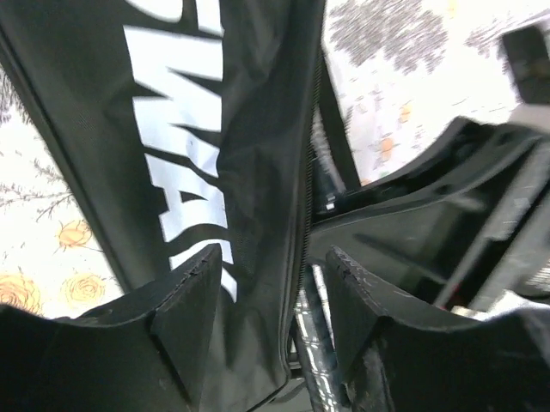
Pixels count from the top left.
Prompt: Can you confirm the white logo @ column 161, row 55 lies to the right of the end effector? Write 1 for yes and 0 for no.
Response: 0

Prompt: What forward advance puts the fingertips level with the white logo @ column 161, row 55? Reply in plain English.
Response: 122 mm or so.

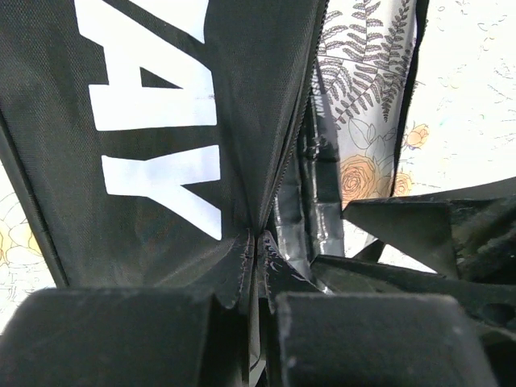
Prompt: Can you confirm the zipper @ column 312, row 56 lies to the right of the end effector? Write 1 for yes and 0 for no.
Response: 1

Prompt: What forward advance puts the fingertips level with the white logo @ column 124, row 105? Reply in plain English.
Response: 31 mm or so.

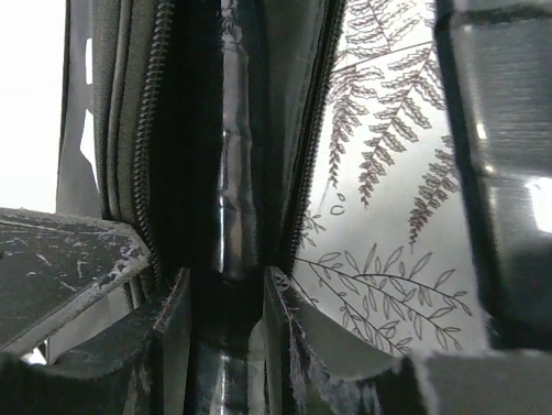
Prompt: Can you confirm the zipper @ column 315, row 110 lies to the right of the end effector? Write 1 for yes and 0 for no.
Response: 1

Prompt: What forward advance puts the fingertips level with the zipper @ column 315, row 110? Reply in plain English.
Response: 35 mm or so.

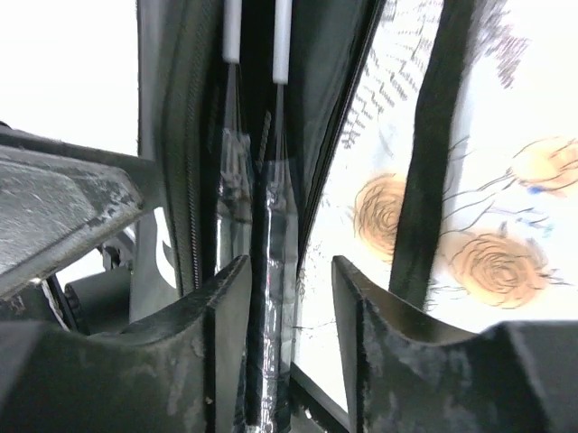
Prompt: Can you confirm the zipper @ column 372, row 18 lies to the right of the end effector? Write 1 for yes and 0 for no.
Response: 1

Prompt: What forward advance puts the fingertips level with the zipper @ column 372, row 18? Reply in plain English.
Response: 62 mm or so.

